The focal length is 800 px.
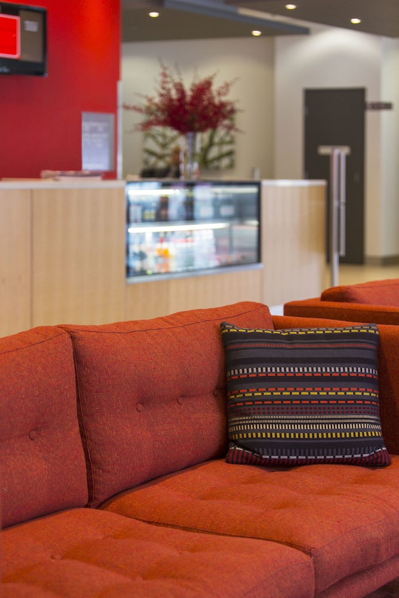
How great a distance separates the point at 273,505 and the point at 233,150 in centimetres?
1029

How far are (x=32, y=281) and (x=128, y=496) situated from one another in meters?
2.90

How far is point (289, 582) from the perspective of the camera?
5.63ft

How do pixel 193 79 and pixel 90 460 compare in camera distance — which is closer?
pixel 90 460

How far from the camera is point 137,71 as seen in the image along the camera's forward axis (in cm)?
1202

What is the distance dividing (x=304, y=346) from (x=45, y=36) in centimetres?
438

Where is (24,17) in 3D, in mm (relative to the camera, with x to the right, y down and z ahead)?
(-1296, -2093, 5926)

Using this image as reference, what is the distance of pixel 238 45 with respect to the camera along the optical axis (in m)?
11.6

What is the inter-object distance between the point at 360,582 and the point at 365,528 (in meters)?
0.15

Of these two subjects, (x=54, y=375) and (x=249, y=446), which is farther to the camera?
(x=249, y=446)

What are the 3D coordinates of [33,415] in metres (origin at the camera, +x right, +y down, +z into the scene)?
(-0.42, 0.29, 2.00)

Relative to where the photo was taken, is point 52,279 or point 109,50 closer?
point 52,279

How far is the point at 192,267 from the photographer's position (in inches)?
242

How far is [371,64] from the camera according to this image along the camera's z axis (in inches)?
426

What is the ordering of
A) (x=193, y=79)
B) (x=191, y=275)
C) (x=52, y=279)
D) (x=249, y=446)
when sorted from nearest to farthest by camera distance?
(x=249, y=446) < (x=52, y=279) < (x=191, y=275) < (x=193, y=79)

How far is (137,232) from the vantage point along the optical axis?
18.6ft

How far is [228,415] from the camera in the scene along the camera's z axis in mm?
2557

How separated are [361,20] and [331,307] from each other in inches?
246

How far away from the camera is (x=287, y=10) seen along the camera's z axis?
8.06 m

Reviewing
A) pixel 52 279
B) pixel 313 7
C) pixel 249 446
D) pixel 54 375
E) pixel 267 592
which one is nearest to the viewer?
pixel 267 592

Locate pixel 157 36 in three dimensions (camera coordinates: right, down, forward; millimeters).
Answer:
(-559, -3508, 10656)

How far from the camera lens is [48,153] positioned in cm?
654

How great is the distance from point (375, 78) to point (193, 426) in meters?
9.33
